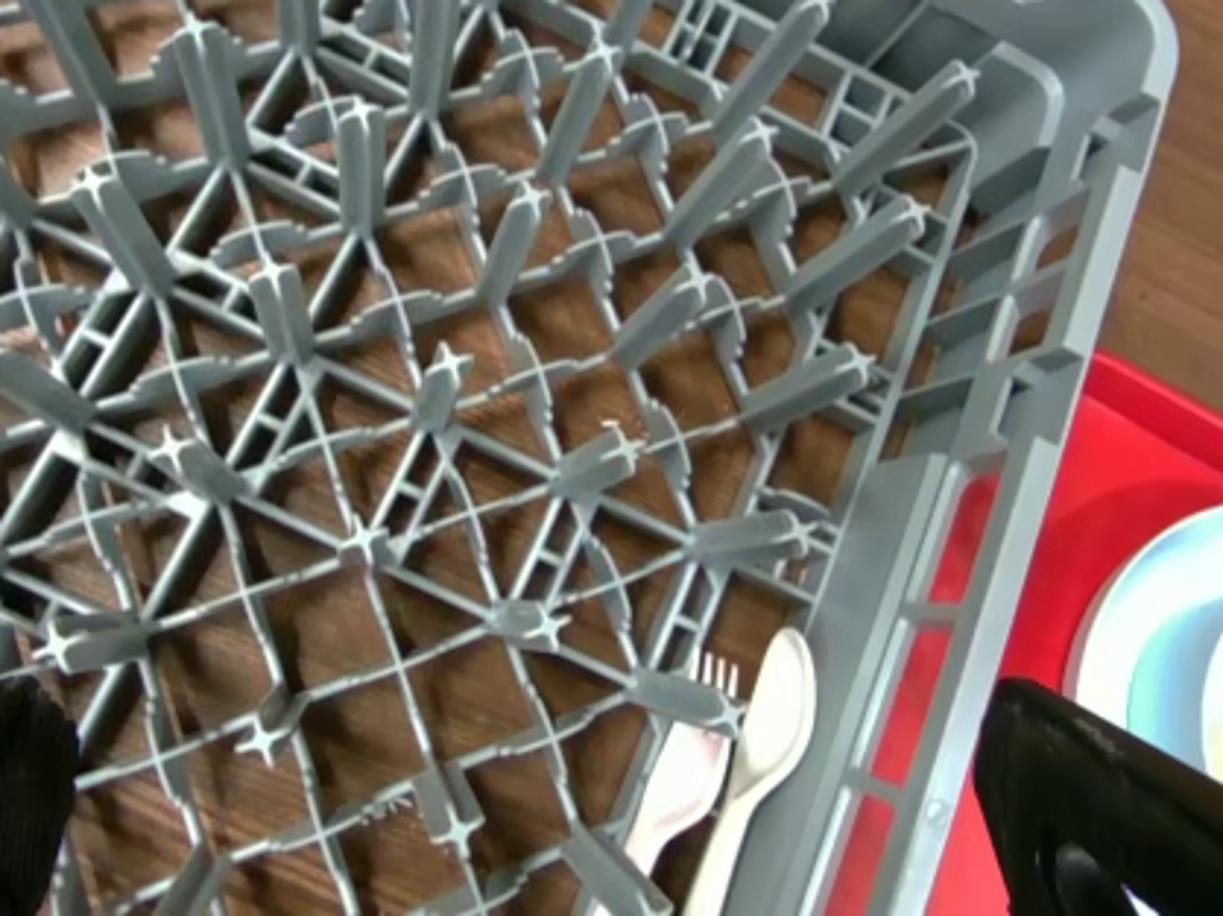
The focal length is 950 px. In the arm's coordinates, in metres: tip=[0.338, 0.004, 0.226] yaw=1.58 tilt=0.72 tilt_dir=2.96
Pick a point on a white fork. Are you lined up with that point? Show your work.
White fork: at (694, 753)
Going straight down, the gripper lands at: (409, 658)
Gap right in the image: about 0.093 m
Gap up in the image: about -0.029 m
Image right, in the arm's axes = (cos(yaw), sin(yaw)) = (cos(1.58), sin(1.58)) = (-0.009, 1.000)
Image up, in the arm's axes = (-sin(yaw), cos(yaw)) = (-1.000, -0.009)
Move = gap right * image right + gap up * image up = 0.093 * (-0.009, 1.000) + (-0.029) * (-1.000, -0.009) = (0.028, 0.093) m
Goal = tip + move = (0.338, 0.004) + (0.028, 0.093) = (0.366, 0.097) m
Length of the move = sqrt(0.028^2 + 0.093^2) = 0.097 m
Lined up (within 0.02 m)? 0.097 >= 0.02, so no
